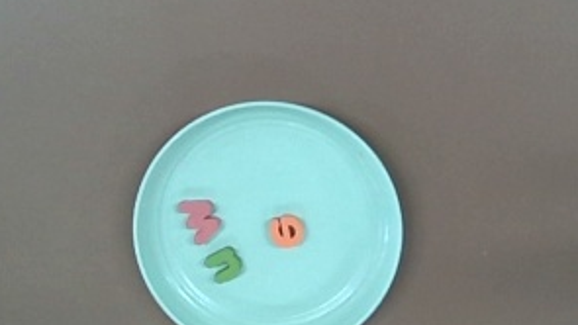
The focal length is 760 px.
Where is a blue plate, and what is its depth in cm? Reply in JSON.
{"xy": [265, 161], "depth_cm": 56.5}
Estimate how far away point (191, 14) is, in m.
0.551
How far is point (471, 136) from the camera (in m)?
0.564
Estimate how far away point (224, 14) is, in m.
0.550
